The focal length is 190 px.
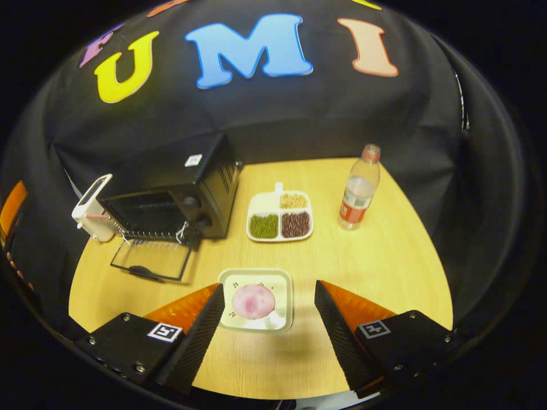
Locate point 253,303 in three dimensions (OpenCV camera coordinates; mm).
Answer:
(-35, 199, 281)

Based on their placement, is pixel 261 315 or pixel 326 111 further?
pixel 326 111

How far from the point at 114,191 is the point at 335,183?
0.60 meters

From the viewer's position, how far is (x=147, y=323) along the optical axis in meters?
0.06

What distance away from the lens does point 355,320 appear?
0.08 meters

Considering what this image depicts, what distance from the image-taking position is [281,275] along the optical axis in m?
0.33

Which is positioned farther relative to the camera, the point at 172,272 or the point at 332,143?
the point at 332,143

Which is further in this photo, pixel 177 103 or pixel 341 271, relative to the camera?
pixel 177 103

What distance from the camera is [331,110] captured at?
1.439ft

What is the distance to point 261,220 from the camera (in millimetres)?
426

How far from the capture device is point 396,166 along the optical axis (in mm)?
559

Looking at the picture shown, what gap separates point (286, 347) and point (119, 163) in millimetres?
835

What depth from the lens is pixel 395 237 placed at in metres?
0.35

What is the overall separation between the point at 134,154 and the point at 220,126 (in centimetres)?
35.6

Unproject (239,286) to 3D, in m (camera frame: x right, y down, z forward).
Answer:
(-0.066, 0.180, 0.316)

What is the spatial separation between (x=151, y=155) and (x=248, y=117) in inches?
11.86

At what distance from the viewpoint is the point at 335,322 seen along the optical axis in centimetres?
8.4

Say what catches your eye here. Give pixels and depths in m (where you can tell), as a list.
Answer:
- white toaster (92, 208)
- water bottle (358, 188)
- black electric oven (168, 191): 0.286 m
- small square plate (282, 284): 0.312 m
- wooden table (385, 256): 0.321 m
